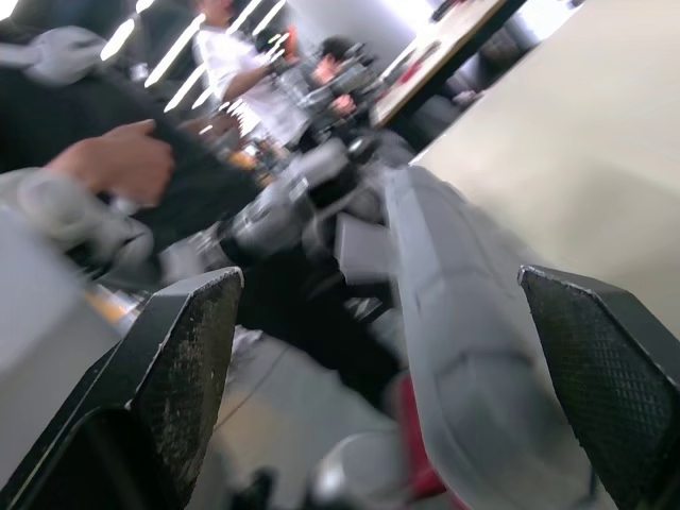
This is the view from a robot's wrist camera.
How far back from the lens is the spot at (101,359)?
Answer:
6.3cm.
What is the distance between the camera and the spot at (604,336)?
Answer:
6.9cm.
Camera-to-spot at (226,354) range?
Answer:
8.7cm.
Could you work out the distance between the spot at (636,489) and the spot at (624,446)?
Answer:
0.6cm.
How far back from the lens is the spot at (624,446)?
Answer:
6.4cm.
